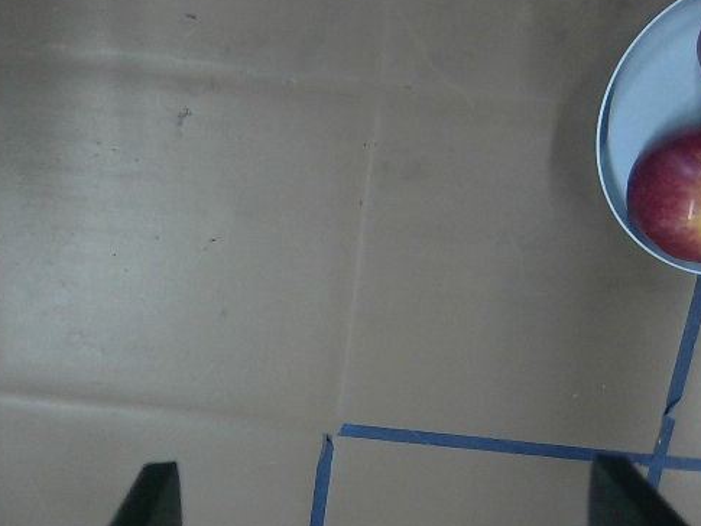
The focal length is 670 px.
gripper to the apple at column 698, row 200: go left or go right?
[1] right
[2] left
[1]
Would the gripper still be short of the apple at column 698, row 200 after advancing 15 centimetres in the direction it points?
[1] No
[2] Yes
[2]
Where does the apple at column 698, row 200 lie vertically with respect to the gripper's line of approach, according to the wrist camera?
[1] down by 5.7 centimetres
[2] up by 5.7 centimetres
[2]
